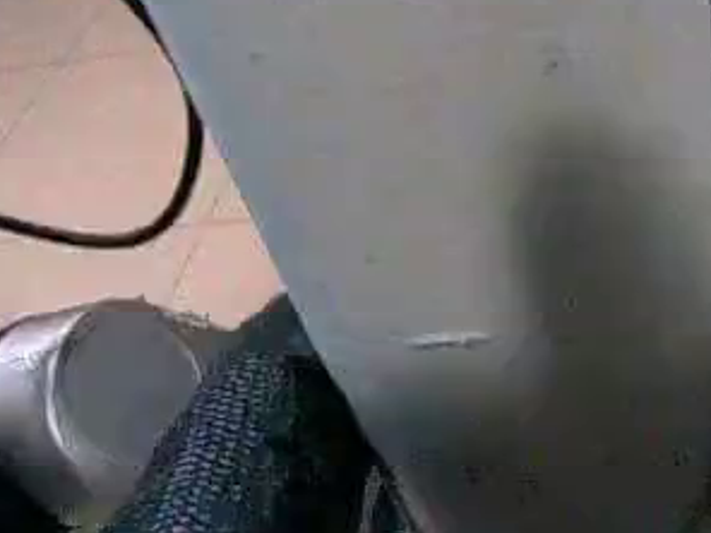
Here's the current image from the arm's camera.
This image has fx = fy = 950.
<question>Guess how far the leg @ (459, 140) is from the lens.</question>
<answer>6.4 cm</answer>
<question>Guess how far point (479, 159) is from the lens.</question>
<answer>6.5 cm</answer>
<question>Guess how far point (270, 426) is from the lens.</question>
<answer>8.3 cm</answer>
